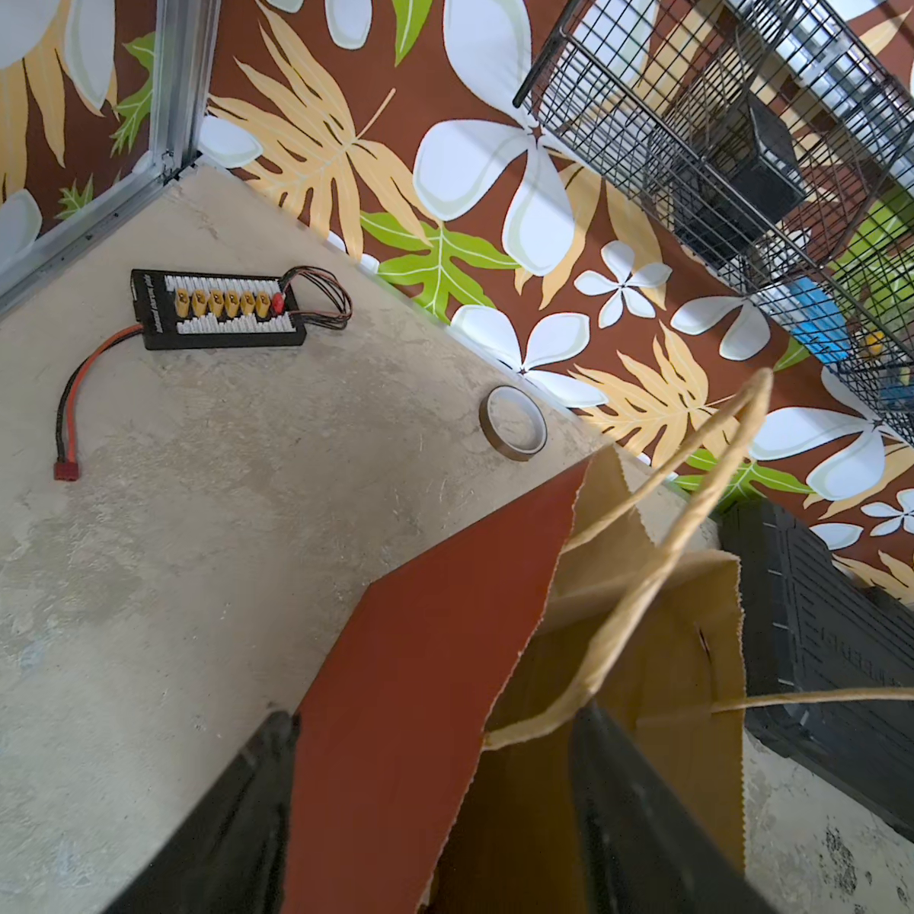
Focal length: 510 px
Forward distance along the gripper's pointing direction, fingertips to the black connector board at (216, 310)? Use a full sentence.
Measured along the approach axis, the fingertips are short of the black connector board at (216, 310) by 39.9 cm.
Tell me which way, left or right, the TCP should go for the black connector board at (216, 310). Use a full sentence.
To reach the black connector board at (216, 310), the hand has to go left.
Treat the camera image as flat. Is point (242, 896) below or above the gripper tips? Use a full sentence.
Point (242, 896) appears below the gripper tips in the camera image.
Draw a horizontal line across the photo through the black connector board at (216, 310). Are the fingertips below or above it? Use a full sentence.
The fingertips appear below the black connector board at (216, 310) in the photo.
